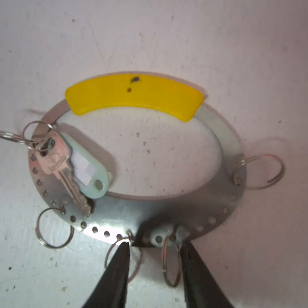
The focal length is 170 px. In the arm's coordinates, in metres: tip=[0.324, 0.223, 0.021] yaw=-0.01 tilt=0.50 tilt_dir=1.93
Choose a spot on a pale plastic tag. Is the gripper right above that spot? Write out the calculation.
Pale plastic tag: pixel (89, 165)
Going straight down, the gripper lands at: (154, 243)
Offset right in the image ≈ -0.040 m
Offset up in the image ≈ 0.043 m
Image right, in the arm's axes = (cos(yaw), sin(yaw)) = (cos(-0.01), sin(-0.01)) = (1.000, -0.010)
Image up, in the arm's axes = (-sin(yaw), cos(yaw)) = (0.010, 1.000)
Move = offset right * image right + offset up * image up = -0.040 * (1.000, -0.010) + 0.043 * (0.010, 1.000) = (-0.040, 0.043) m
Goal = tip + move = (0.324, 0.223) + (-0.040, 0.043) = (0.284, 0.266) m
Distance to move = sqrt((-0.040)^2 + 0.043^2) = 0.059 m
Lined up (within 0.02 m)? 0.059 >= 0.02, so no
